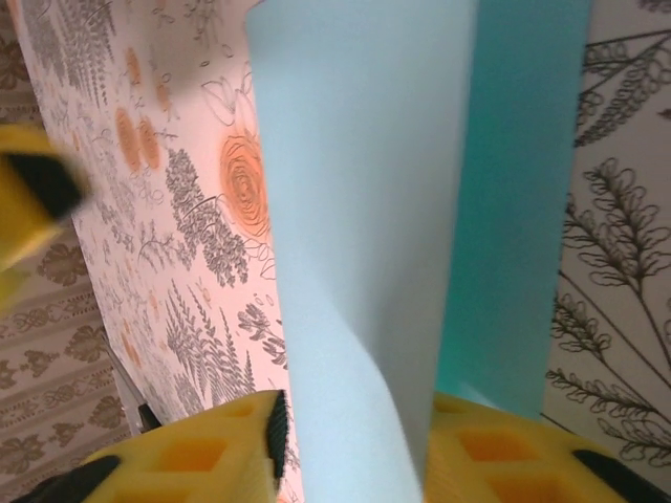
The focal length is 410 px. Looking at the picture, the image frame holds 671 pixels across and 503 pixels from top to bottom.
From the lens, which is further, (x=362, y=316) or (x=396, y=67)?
(x=362, y=316)

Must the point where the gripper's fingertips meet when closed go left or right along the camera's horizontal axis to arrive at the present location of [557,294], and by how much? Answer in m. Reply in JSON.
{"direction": "right", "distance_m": 0.040}

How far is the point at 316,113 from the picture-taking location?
112 mm

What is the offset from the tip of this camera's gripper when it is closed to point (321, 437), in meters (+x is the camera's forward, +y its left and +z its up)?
(0.061, 0.008, -0.035)

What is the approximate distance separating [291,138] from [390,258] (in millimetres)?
51

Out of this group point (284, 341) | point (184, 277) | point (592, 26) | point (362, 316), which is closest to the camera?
point (592, 26)

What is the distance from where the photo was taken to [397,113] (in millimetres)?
90

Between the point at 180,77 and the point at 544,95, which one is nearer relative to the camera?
the point at 544,95

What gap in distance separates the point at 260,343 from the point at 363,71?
0.132m

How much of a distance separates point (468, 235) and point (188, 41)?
0.454 ft

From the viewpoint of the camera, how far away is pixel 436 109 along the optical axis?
8.3cm

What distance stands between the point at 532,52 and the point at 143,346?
43.7cm

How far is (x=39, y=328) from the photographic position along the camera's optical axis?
0.616m

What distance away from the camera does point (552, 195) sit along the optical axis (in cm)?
7.3

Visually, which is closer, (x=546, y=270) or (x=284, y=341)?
(x=546, y=270)

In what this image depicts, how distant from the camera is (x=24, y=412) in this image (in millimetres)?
630

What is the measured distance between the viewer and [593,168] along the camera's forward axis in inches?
2.62

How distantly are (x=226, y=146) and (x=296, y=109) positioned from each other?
52 millimetres

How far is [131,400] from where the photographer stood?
0.605 m

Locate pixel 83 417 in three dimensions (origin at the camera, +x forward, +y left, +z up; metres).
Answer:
(0.689, 0.435, -0.283)

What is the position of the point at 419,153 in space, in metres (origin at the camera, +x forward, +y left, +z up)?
(0.089, -0.018, 0.021)

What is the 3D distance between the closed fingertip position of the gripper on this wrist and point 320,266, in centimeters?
4.5

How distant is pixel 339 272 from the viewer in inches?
4.63

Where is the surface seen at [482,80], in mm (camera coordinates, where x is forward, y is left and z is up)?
(75, -27, 32)

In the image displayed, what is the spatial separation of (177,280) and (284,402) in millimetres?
194

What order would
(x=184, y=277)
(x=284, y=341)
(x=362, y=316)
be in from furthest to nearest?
(x=184, y=277)
(x=284, y=341)
(x=362, y=316)

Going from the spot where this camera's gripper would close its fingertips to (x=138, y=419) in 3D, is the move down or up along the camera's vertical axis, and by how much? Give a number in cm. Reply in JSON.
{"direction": "down", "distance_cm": 20.6}
